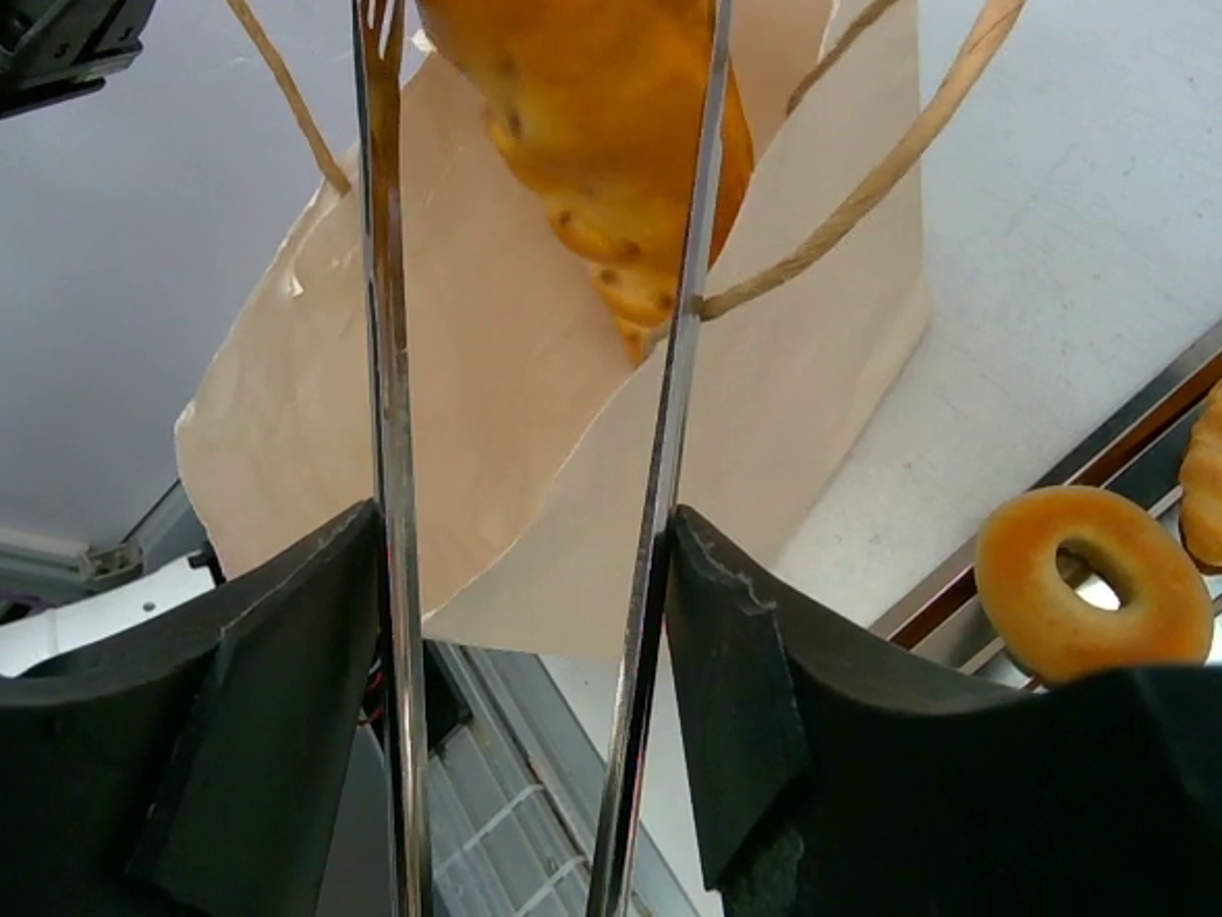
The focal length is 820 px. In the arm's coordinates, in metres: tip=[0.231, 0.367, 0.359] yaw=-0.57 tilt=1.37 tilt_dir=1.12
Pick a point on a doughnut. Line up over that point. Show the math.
Doughnut: pixel (1063, 637)
Spot straight below the gripper: (891, 716)
Error right in the picture ≈ 0.084 m
Error up in the picture ≈ 0.023 m
Picture right, in the arm's axes = (cos(yaw), sin(yaw)) = (cos(-0.57), sin(-0.57)) = (0.842, -0.540)
Picture up, in the arm's axes = (-sin(yaw), cos(yaw)) = (0.540, 0.842)
Move = error right * picture right + error up * picture up = 0.084 * (0.842, -0.540) + 0.023 * (0.540, 0.842) = (0.083, -0.026) m
New position = tip + move = (0.231, 0.367) + (0.083, -0.026) = (0.314, 0.341) m
Distance to move = sqrt(0.083^2 + (-0.026)^2) = 0.087 m
Lined up before moving (within 0.02 m)? 0.087 >= 0.02, so no
